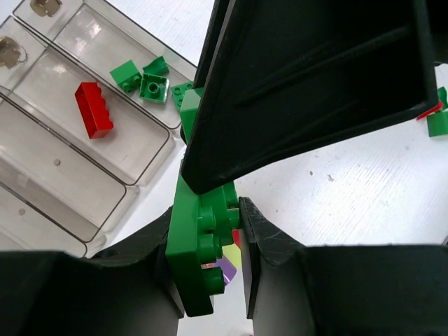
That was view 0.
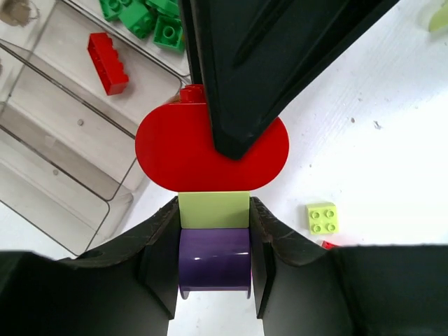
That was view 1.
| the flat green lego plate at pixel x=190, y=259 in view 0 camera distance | 83 mm. |
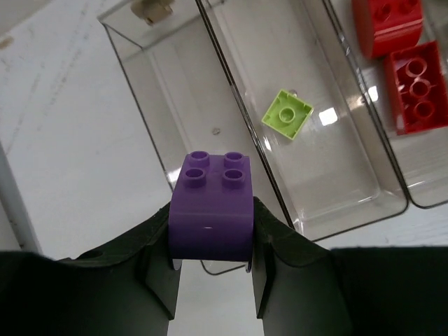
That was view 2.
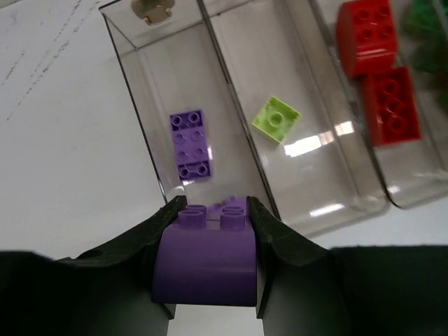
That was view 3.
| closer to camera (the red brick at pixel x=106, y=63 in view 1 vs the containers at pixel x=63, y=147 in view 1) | The red brick. |
